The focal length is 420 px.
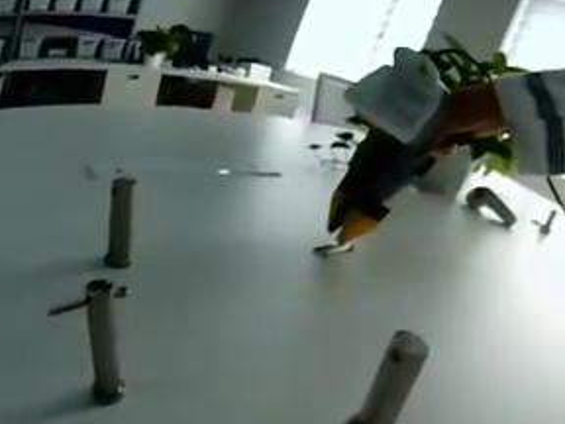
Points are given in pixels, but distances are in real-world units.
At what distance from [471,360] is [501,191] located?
1.146 metres

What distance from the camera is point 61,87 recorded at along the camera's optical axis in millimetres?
3231

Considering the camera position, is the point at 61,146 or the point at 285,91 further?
the point at 285,91

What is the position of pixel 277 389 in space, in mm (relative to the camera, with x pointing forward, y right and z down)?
(222, -5, 100)

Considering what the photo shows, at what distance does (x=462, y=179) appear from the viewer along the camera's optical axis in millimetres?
871

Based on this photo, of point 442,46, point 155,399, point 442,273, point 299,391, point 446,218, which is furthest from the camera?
point 442,46

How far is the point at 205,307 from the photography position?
11.19 inches

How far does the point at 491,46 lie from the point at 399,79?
8.649ft

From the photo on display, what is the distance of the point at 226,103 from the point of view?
3602mm

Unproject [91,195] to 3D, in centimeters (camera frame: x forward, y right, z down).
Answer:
(43.1, -21.3, -3.0)

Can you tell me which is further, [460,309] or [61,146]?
[61,146]

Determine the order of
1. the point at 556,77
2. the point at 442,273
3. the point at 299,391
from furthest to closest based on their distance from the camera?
the point at 442,273 > the point at 556,77 > the point at 299,391

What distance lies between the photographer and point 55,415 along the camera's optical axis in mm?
169

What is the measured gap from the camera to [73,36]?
4138 millimetres

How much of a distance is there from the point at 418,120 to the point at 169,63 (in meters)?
3.482

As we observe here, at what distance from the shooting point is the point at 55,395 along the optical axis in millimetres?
180

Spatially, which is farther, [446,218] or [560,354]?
[446,218]

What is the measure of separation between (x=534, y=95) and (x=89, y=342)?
39.5cm

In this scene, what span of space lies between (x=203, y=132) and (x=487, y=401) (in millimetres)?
742

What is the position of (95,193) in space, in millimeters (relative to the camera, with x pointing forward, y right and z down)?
(438, -212, -32)

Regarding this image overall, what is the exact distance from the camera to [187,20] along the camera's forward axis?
4.890 m

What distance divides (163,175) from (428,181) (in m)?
0.594

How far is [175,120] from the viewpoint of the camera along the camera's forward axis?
0.921 metres
